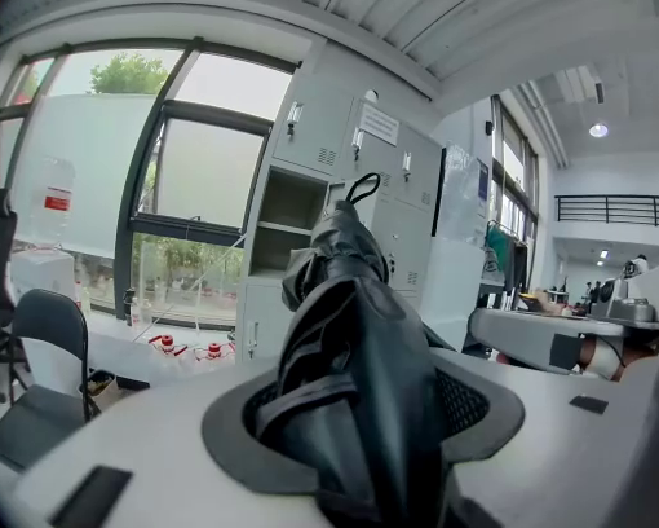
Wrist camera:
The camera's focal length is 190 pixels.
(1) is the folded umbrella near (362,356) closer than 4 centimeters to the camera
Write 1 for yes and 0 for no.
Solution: 0
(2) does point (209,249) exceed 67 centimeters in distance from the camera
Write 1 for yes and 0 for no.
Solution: 1
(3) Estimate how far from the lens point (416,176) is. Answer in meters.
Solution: 0.924
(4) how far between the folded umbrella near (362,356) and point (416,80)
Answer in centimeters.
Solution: 223.8
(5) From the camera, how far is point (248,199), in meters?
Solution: 1.392
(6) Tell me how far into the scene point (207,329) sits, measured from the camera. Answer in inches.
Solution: 52.1
